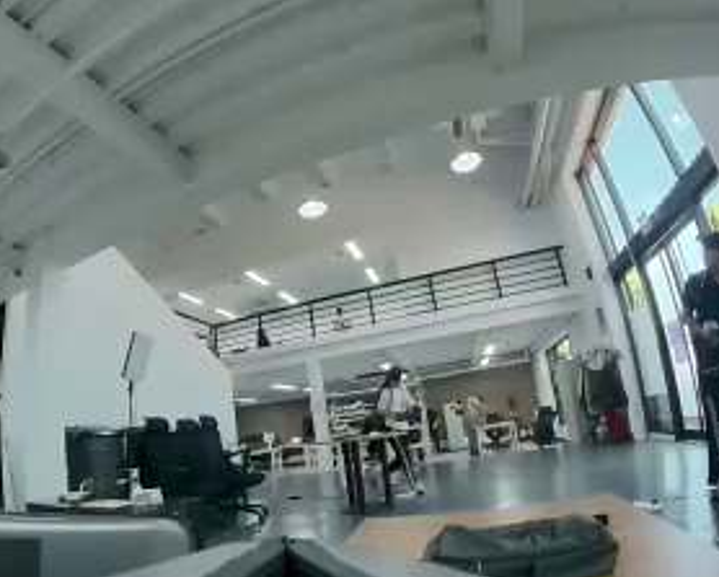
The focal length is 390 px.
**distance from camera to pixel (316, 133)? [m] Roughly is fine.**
roughly 2.1 m

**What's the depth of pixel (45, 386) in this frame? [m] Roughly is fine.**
roughly 2.3 m

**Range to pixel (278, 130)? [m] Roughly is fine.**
roughly 2.2 m

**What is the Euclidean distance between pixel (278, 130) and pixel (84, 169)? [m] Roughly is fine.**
roughly 1.3 m

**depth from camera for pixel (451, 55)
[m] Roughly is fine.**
roughly 2.0 m

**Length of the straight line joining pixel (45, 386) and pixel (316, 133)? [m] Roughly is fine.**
roughly 2.7 m

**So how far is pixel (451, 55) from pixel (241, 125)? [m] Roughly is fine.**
roughly 1.2 m

